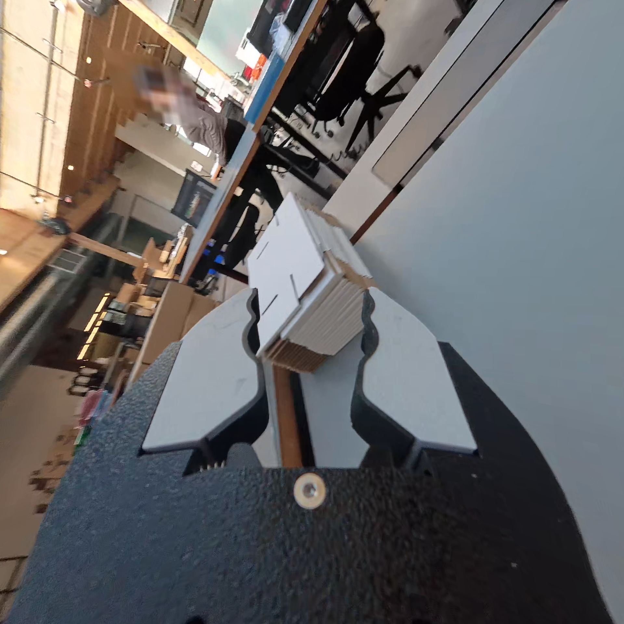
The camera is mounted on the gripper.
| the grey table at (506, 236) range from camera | 8.8 inches |
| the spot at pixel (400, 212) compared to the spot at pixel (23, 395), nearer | The spot at pixel (400, 212) |
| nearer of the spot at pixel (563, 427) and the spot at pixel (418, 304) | The spot at pixel (563, 427) |
